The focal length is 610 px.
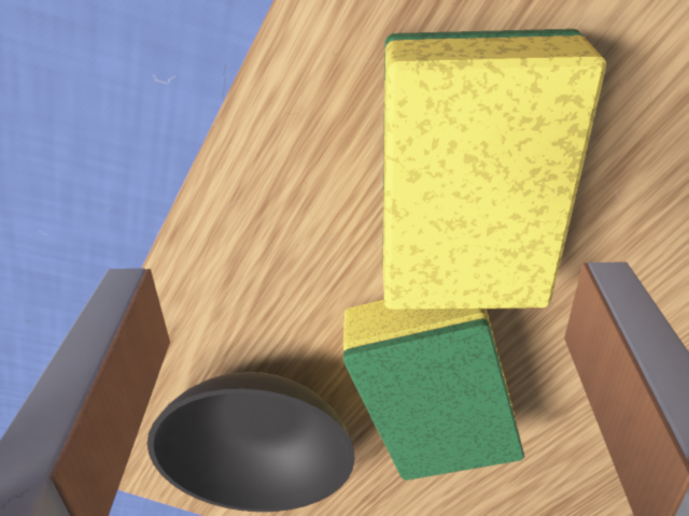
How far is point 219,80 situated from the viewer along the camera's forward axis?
0.698 ft

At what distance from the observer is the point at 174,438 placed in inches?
12.16

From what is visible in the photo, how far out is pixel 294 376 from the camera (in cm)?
30.5

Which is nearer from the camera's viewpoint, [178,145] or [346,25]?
[346,25]

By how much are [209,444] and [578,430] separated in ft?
0.644

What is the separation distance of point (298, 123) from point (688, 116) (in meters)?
0.138

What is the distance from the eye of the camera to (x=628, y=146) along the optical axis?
22.5cm

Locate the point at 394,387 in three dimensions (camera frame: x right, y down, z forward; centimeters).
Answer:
(2.1, 5.5, 26.1)

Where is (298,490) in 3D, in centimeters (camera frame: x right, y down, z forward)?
(-2.4, 12.3, 32.5)

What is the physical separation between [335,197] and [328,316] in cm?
6.4

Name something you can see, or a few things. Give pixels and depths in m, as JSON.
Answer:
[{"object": "sponge", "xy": [482, 163], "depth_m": 0.198}, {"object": "bowl", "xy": [252, 444], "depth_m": 0.332}]

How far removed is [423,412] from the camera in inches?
10.67

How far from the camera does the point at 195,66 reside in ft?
0.689

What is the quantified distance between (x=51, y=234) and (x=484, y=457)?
21.8 centimetres

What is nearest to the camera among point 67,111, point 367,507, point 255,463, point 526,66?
point 526,66

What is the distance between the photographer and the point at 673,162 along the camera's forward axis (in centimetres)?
22.9

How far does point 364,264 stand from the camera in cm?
26.1

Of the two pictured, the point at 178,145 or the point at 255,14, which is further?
the point at 178,145
